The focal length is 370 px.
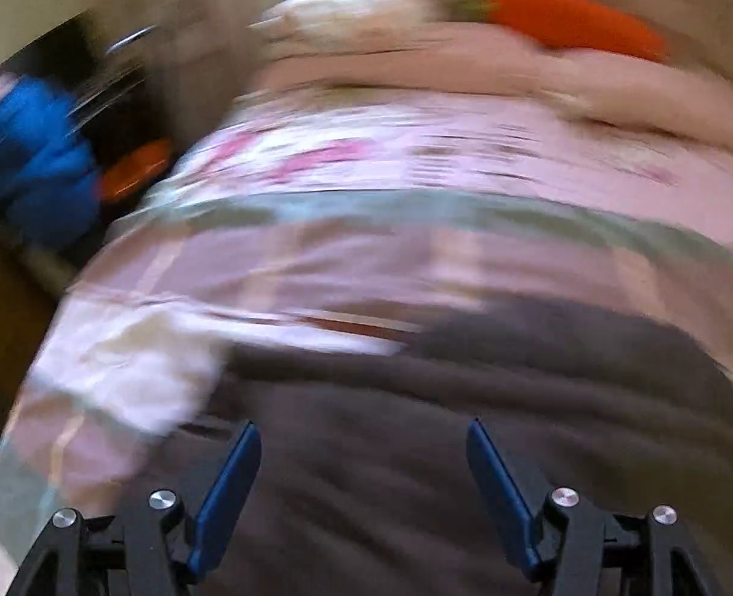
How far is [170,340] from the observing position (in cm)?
35.2

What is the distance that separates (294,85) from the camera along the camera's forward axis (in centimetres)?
72.9

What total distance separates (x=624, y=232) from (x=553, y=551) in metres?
0.42

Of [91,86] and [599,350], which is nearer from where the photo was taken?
[599,350]

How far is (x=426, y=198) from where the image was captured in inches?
16.67

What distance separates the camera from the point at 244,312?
355 millimetres

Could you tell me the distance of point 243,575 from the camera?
0.540 feet

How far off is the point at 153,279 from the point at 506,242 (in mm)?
430

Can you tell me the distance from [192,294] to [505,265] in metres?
0.34

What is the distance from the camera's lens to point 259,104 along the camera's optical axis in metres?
0.73

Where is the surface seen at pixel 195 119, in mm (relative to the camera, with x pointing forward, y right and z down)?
(1046, -567, -610)

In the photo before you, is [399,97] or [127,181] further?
[127,181]

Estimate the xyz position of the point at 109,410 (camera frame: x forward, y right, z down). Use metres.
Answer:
(0.314, -0.277, 0.114)

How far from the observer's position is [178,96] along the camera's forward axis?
0.99 metres

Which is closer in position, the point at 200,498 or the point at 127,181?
the point at 200,498

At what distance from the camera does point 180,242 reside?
0.47 m

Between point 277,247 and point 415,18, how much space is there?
61.5 centimetres
